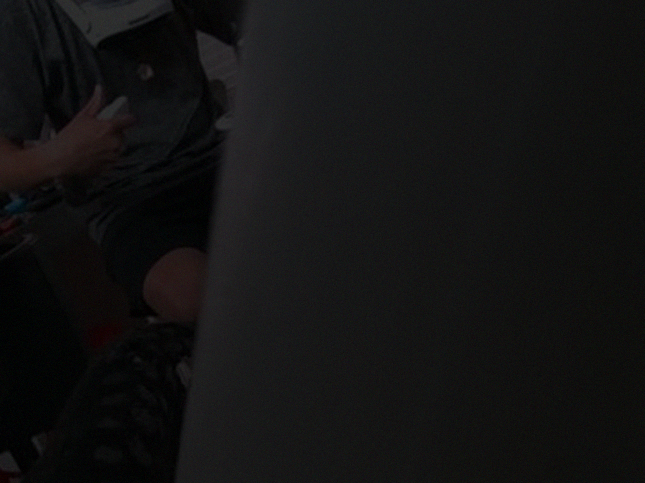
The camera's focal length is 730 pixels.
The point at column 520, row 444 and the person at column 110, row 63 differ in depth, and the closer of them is the point at column 520, row 444.
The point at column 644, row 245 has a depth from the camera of 48 mm.
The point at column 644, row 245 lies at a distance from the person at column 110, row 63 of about 1097 mm.
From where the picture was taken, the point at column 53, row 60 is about 1031 mm away.
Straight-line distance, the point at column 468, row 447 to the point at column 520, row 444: 4 mm.
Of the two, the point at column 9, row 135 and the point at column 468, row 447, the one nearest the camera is the point at column 468, row 447.
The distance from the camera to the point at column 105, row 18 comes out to 1047 mm.
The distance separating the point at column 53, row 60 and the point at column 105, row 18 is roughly 96 mm.
